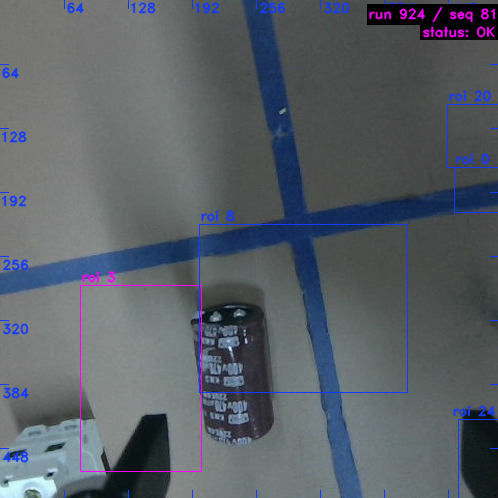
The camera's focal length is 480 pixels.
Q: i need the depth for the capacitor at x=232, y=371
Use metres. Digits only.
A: 0.188
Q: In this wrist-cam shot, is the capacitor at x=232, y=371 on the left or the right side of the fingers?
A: left
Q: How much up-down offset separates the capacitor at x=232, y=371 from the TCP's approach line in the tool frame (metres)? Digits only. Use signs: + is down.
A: -0.007
